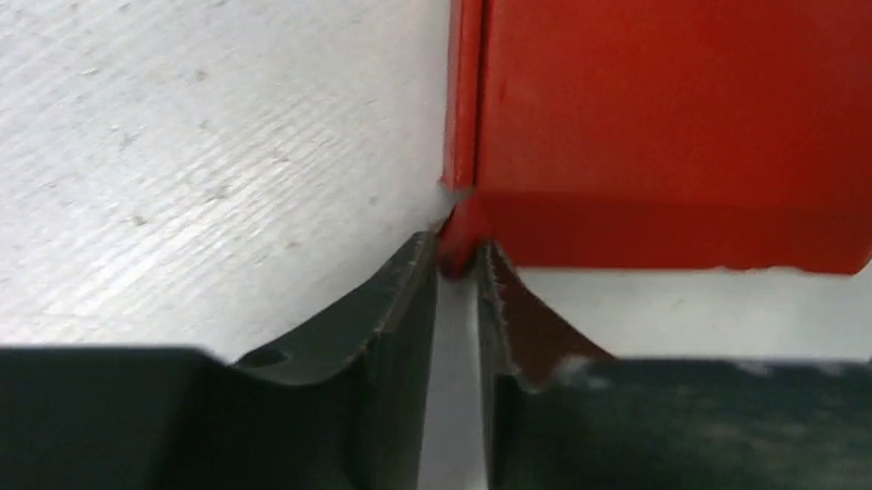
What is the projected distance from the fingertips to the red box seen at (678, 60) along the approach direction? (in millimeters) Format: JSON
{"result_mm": 39}
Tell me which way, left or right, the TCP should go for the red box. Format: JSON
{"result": "right"}
